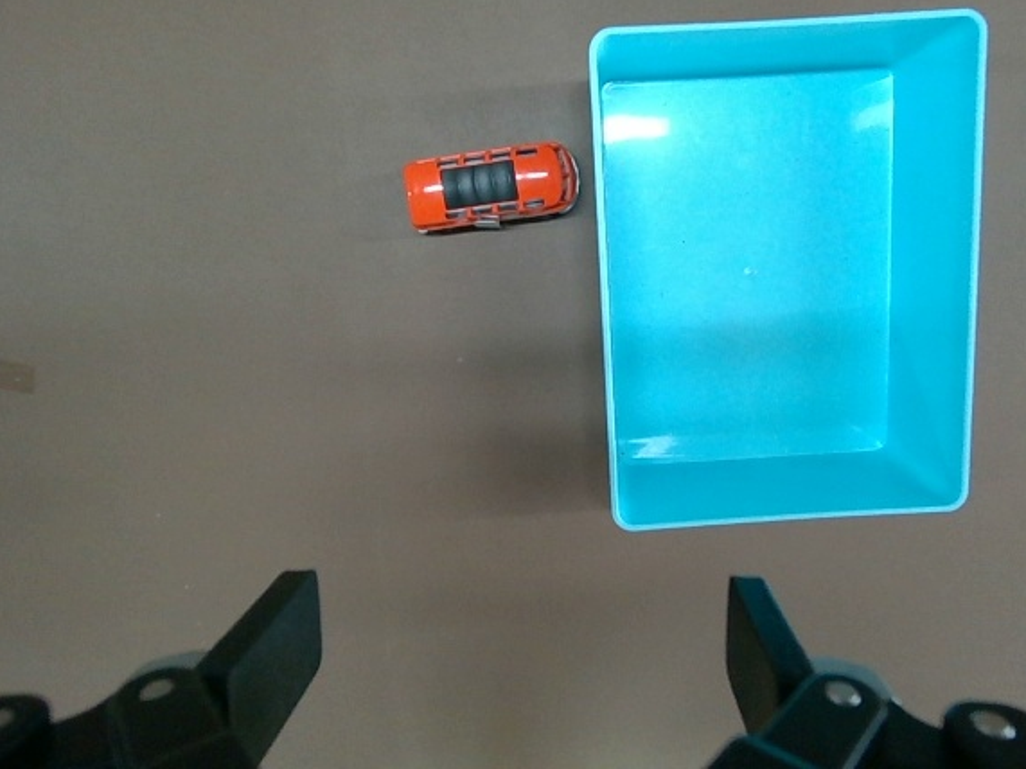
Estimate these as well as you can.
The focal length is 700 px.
the box width (cm): 25.3
3D dist the bus at x=495, y=187 to the box at x=787, y=24 (cm): 20.7
nearer the camera, the bus or the box: box
